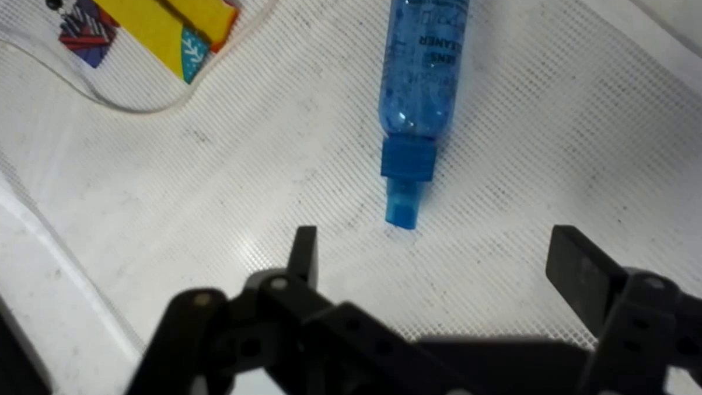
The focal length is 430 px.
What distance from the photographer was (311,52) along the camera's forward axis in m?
0.207

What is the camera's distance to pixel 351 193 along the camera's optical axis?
0.206 metres

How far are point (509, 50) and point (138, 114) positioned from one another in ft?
0.636

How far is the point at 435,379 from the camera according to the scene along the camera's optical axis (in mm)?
74

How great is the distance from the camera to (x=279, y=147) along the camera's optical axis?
0.215 meters

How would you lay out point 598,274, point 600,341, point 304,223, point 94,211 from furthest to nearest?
point 94,211
point 304,223
point 598,274
point 600,341

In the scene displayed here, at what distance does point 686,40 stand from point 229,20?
7.79 inches

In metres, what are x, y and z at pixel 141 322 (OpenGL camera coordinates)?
(-0.121, -0.072, -0.249)

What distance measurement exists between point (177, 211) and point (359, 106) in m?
0.117

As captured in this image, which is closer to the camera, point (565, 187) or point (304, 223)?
point (565, 187)

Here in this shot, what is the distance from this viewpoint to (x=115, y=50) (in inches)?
9.36

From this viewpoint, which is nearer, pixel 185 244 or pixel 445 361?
pixel 445 361

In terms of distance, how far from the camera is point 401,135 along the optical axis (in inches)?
7.02

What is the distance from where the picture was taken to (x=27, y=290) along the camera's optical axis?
273 millimetres

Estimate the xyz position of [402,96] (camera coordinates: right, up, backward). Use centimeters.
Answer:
(2.1, 4.1, -17.3)

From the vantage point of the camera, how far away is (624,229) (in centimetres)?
17.4

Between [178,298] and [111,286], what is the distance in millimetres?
177

